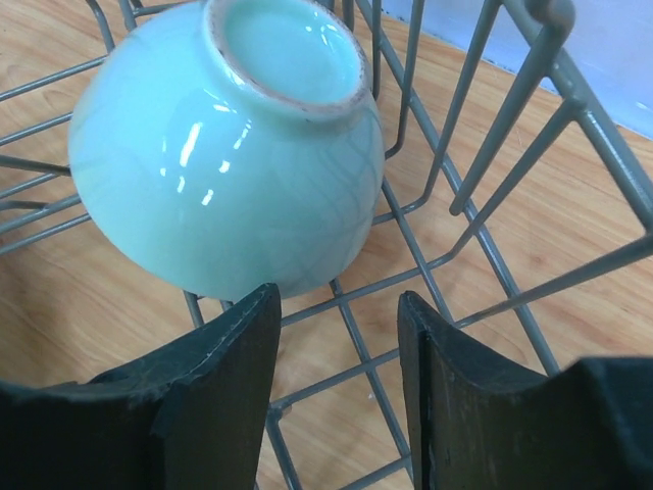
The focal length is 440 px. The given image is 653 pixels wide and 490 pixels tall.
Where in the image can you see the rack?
(580,112)

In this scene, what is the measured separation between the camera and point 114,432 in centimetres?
5.4

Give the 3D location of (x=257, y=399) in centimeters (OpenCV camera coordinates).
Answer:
(-1.8, 4.2, 12.0)

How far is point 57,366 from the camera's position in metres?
0.236

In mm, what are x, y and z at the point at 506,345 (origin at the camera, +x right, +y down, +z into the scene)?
(93, 52, 219)

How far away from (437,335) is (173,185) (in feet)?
0.278

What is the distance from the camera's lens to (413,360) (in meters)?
0.102

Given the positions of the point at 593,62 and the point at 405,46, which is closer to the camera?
the point at 593,62

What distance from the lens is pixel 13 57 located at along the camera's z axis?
283mm

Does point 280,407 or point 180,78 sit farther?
point 280,407

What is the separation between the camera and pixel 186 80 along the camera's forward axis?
12.4 cm

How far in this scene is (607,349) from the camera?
0.705ft

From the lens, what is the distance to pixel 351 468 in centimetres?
21.3

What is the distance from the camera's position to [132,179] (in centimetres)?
13.2

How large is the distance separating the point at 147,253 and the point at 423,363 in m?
0.094

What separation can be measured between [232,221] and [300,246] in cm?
2.4

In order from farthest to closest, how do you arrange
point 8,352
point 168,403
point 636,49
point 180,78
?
point 8,352, point 636,49, point 180,78, point 168,403
